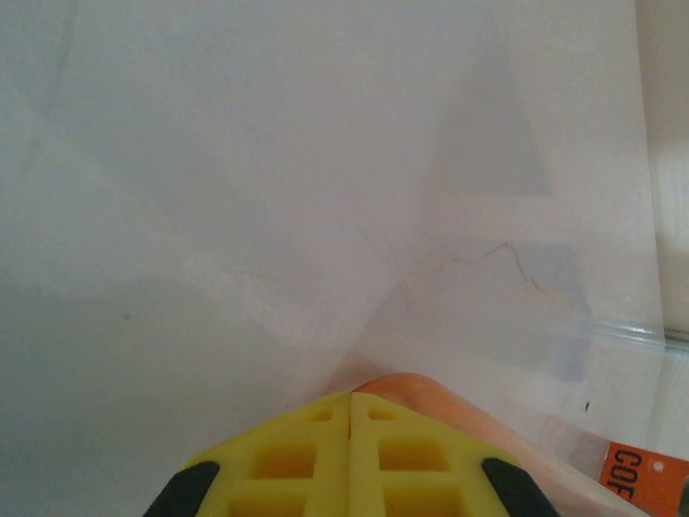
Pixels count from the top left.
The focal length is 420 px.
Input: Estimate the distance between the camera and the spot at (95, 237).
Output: 8.0 centimetres
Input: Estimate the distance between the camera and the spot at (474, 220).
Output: 18.8 centimetres
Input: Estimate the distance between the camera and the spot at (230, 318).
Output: 10.4 centimetres
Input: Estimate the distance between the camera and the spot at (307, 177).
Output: 11.6 centimetres
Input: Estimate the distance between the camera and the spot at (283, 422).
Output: 7.7 centimetres
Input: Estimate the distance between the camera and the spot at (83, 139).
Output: 7.7 centimetres
